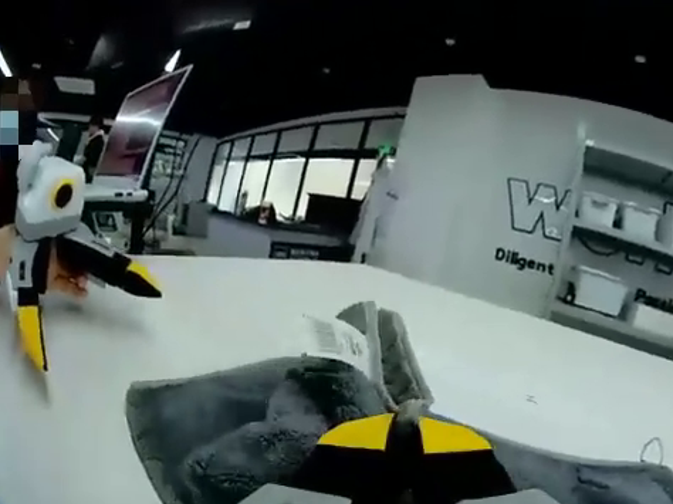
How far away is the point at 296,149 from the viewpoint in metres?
4.83

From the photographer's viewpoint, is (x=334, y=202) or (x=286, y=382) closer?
(x=286, y=382)

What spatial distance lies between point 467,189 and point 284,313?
7.983 feet

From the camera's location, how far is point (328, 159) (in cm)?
430.6

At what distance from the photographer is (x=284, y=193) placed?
4.93 m

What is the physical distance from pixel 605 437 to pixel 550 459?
0.09 metres

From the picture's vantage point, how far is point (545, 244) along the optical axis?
2.00 m

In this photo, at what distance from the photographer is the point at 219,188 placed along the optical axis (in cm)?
638.8

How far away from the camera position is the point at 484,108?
230.9cm

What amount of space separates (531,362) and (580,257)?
214.9 cm

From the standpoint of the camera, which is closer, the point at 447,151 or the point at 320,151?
the point at 447,151

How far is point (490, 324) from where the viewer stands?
0.55m

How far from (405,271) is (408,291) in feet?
6.47

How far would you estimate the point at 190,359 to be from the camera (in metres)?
0.24

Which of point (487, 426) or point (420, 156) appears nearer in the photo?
point (487, 426)

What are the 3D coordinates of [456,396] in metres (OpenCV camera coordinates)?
(0.112, 0.140, 0.248)

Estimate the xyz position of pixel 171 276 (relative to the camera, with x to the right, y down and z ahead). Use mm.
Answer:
(-301, 35, 481)
